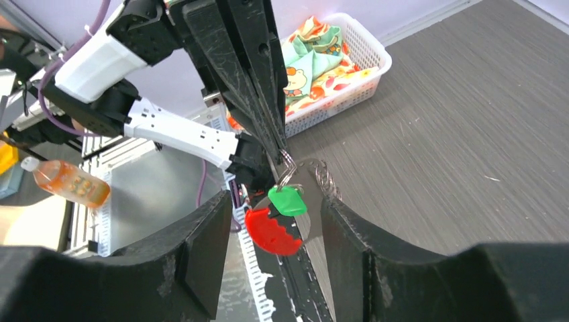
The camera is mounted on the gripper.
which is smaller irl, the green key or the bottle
green key
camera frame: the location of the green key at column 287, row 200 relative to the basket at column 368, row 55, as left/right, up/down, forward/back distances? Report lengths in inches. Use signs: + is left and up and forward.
7.9, -11.1, -18.2
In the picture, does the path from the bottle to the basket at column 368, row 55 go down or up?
up
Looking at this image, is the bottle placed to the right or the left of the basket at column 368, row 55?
left
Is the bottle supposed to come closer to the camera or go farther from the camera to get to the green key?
closer
